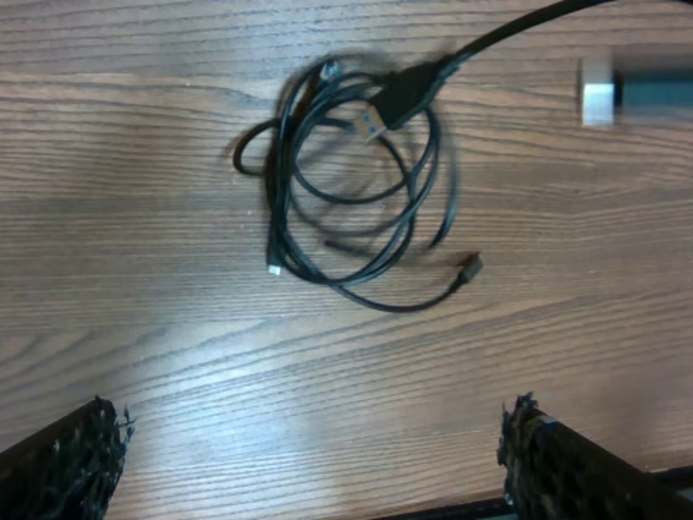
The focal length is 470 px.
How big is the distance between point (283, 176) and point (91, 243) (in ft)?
0.43

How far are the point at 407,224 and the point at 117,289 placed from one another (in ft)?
0.68

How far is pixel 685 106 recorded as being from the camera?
375 millimetres

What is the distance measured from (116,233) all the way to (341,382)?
20.0cm

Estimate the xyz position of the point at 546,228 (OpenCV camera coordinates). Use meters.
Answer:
(0.156, -0.024, 0.377)

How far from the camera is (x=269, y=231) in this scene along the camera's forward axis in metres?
0.32

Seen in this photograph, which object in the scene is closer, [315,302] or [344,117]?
[344,117]

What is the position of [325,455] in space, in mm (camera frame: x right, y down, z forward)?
(-18, 163, 390)

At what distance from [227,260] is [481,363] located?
0.751ft

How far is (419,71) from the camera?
0.31 meters

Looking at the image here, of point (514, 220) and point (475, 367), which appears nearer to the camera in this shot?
point (514, 220)

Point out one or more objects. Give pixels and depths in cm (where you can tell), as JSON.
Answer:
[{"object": "coiled cables", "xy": [354, 189]}, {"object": "silver-tipped plug", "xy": [664, 93], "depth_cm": 36.7}]

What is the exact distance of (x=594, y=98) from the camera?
0.35 meters

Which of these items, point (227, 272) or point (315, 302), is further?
point (315, 302)

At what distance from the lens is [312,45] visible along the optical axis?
292 mm

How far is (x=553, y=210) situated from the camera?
0.37m

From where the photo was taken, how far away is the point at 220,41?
0.28 m

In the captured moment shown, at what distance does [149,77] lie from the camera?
27.2 centimetres
